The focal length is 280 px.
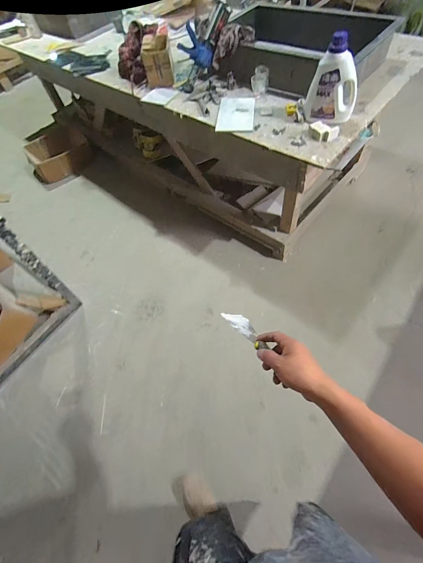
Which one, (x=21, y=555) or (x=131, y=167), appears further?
(x=131, y=167)

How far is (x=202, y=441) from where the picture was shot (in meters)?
1.340

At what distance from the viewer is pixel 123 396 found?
1.431 metres

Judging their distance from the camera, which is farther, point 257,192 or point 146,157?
point 146,157

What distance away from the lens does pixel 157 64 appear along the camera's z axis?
1.414 metres

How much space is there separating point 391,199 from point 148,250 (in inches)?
75.79

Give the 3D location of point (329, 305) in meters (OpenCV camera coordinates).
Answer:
(0.689, 0.142, 1.622)

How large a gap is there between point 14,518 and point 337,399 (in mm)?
1609

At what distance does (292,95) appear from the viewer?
1.295 metres

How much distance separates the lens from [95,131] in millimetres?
2332

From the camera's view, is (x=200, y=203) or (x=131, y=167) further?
(x=131, y=167)

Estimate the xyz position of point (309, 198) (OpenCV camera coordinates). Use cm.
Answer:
(72.0, -61.4, 204.6)

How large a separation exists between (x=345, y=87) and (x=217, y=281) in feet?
3.692

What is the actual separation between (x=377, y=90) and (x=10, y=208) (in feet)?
8.558

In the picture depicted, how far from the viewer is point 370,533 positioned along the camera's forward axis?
3.246 ft

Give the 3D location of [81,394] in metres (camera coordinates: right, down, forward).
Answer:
(-0.686, 0.601, 1.464)

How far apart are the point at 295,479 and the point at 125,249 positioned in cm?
163.7

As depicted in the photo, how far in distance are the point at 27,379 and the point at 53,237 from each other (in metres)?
0.980

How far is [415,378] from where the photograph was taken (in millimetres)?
1376

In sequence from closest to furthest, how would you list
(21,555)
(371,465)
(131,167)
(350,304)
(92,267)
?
(371,465)
(21,555)
(350,304)
(92,267)
(131,167)

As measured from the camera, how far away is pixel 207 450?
1322 mm

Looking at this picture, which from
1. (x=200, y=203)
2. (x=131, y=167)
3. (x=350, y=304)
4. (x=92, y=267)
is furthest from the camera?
(x=131, y=167)

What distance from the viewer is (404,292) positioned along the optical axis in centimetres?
163.9
